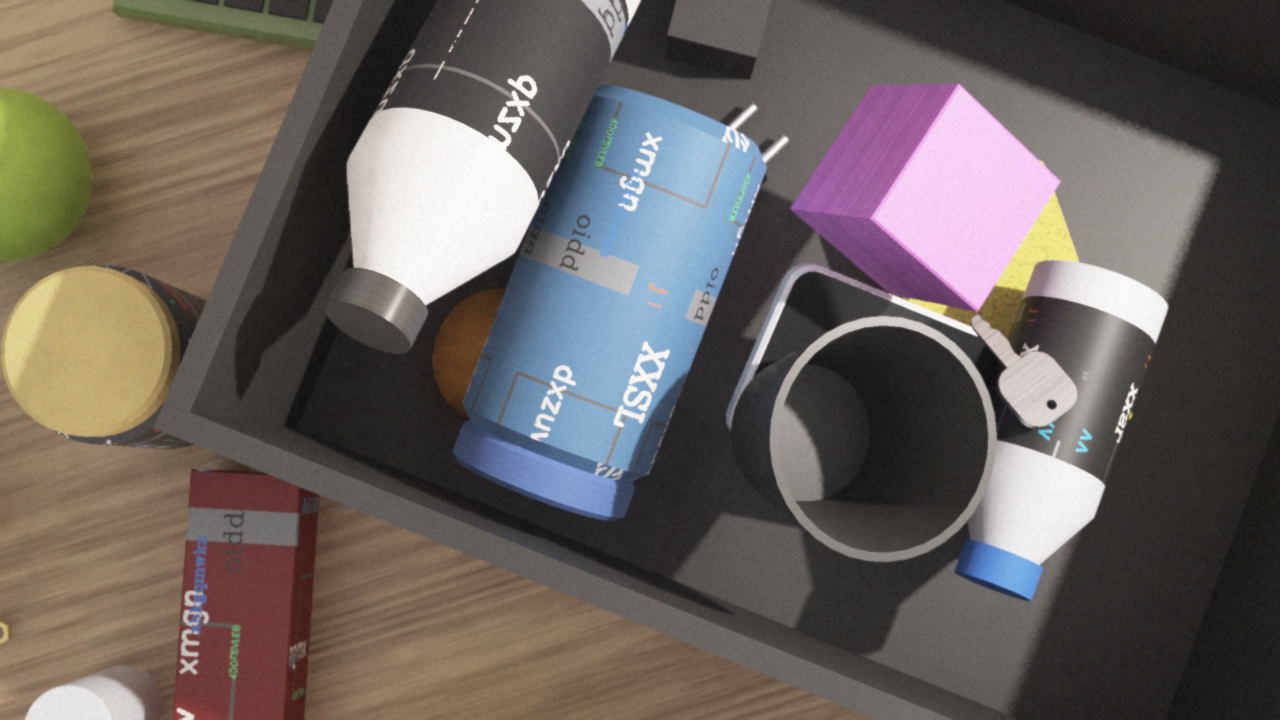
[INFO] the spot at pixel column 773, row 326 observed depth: 0.610 metres
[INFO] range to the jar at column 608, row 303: 0.563 metres
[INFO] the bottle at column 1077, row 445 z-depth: 0.596 metres
